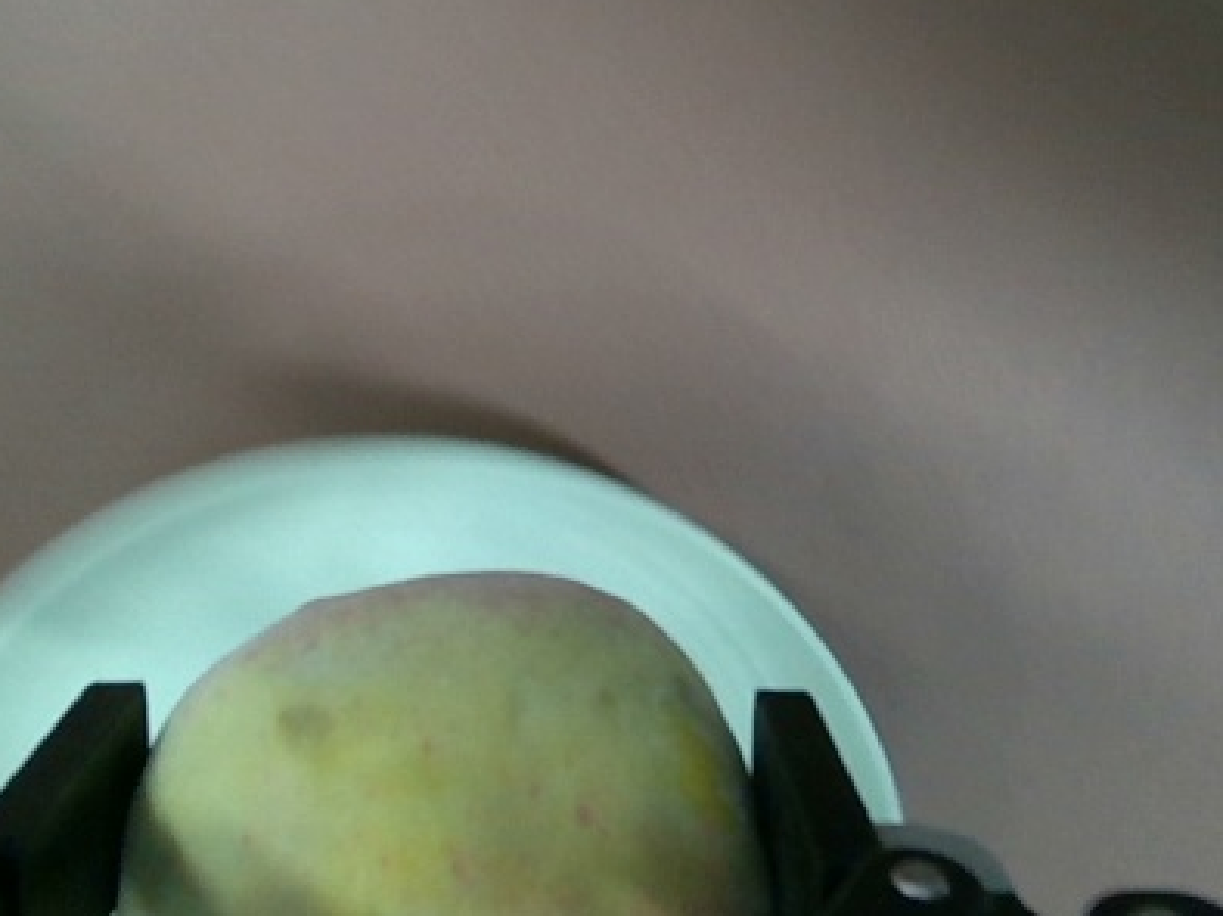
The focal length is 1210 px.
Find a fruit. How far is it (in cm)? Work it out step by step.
Pixel: (451, 802)
Edge pixels: (138, 804), (749, 804)
Apparent size = 749 - 138 = 611 px
Physical size ≈ 7.2 cm
Depth = focal length · physical size / apparent size = 1210 · 7.2 / 611 = 14.3 cm
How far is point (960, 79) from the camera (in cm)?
27.3
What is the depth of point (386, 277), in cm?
26.5
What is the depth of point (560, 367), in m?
0.271
